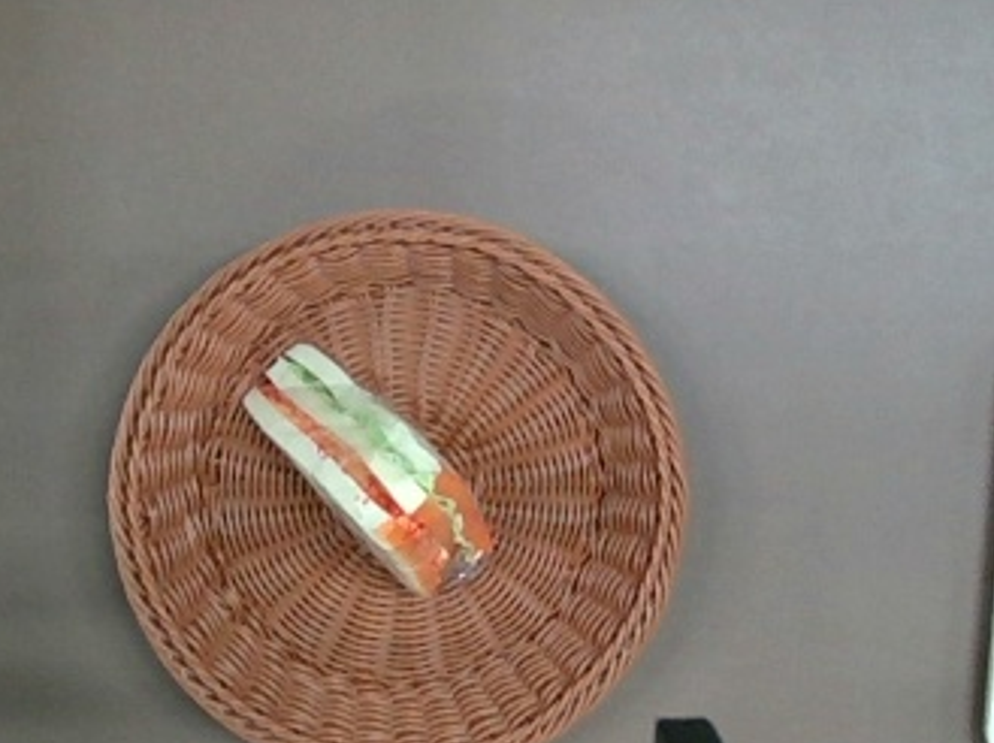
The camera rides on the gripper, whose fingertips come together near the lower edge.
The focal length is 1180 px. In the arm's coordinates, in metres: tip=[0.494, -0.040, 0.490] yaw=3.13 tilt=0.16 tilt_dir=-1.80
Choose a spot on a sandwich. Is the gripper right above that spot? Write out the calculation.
Sandwich: at (367, 469)
Going straight down, the gripper lands at: (415, 452)
Gap right in the image ≈ -0.023 m
Gap up in the image ≈ -0.008 m
Image right, in the arm's axes = (cos(yaw), sin(yaw)) = (cos(3.13), sin(3.13)) = (-1.000, 0.012)
Image up, in the arm's axes = (-sin(yaw), cos(yaw)) = (-0.012, -1.000)
Move = gap right · image right + gap up · image up = -0.023 · (-1.000, 0.012) + (-0.008) · (-0.012, -1.000) = (0.023, 0.008) m
Goal = tip + move = (0.494, -0.040) + (0.023, 0.008) = (0.517, -0.032) m
Length of the move = √(0.023² + 0.008²) = 0.024 m
Lined up (within 0.02 m)? 0.024 ≥ 0.02, so no
